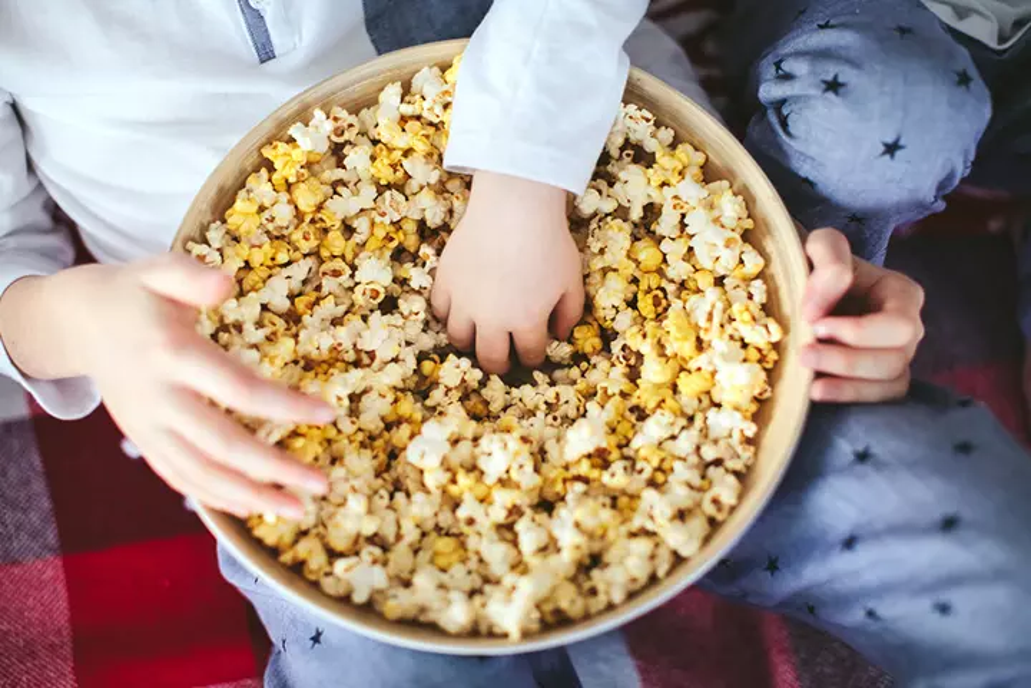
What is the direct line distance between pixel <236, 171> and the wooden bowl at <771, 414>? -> 27.1 centimetres
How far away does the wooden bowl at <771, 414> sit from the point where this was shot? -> It's 69.1 centimetres away.
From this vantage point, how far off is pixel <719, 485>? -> Looks like 67.7 centimetres.
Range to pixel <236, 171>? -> I'd say 71.4 centimetres.
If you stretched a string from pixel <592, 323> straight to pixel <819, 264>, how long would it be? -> ~11.8 centimetres
